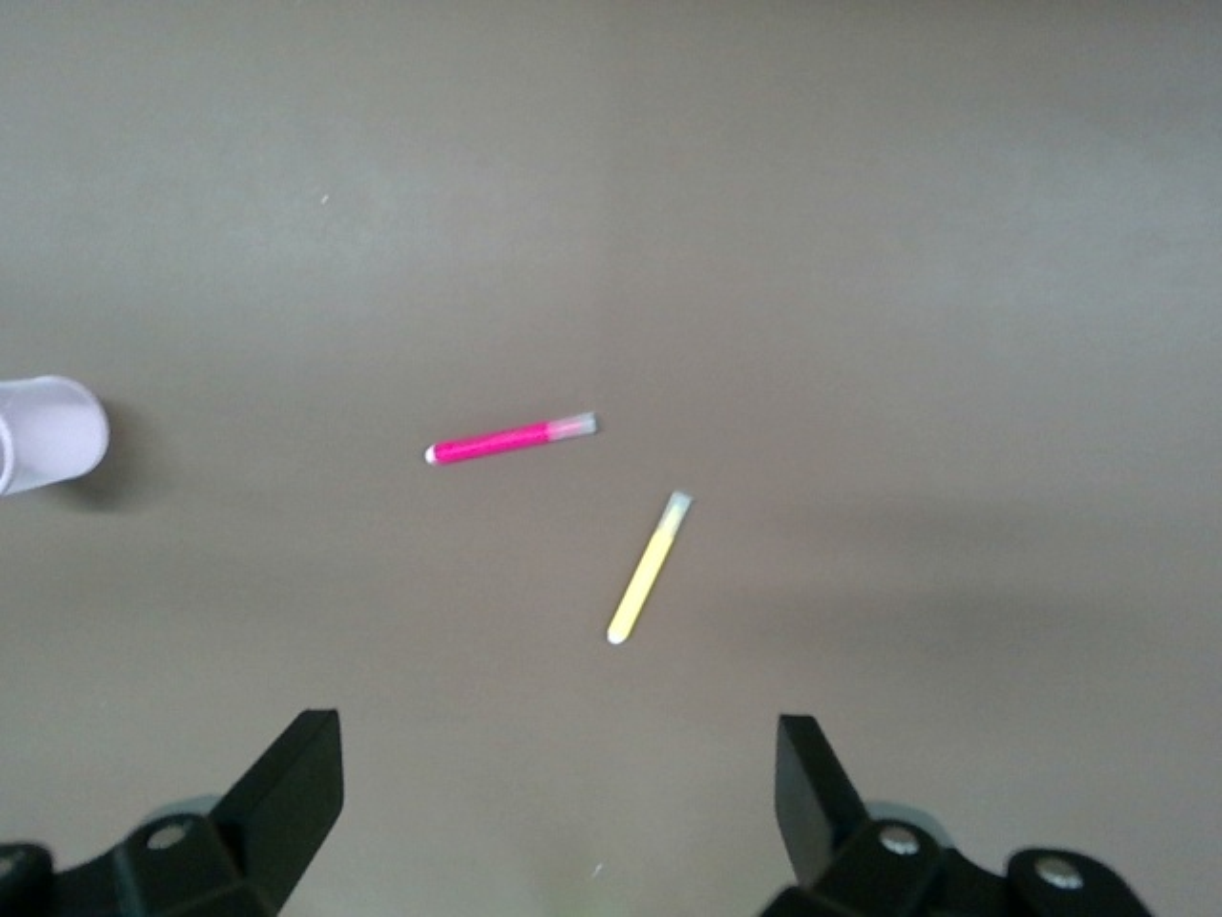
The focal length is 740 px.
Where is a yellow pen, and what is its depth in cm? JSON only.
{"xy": [648, 566], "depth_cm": 58.9}
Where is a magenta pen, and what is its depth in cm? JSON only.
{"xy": [508, 440], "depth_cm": 57.6}
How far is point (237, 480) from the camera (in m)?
0.59
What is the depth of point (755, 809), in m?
0.63
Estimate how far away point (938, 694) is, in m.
0.61
